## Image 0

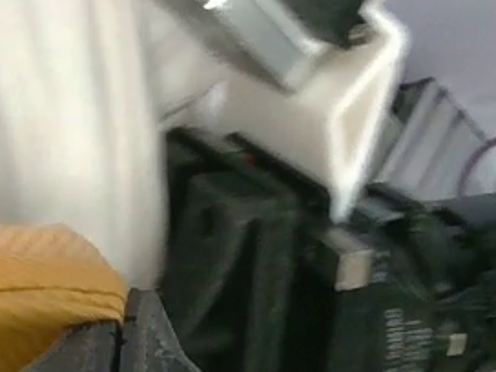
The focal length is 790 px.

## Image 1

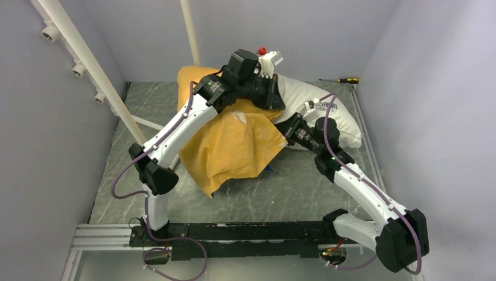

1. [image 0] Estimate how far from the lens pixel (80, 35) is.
Close to 16.7 centimetres.
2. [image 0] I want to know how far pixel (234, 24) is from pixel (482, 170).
It comes to 63.8 centimetres.
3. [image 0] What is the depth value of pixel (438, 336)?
Approximately 21.8 centimetres.
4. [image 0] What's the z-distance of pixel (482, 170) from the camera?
Looks like 77.1 centimetres.
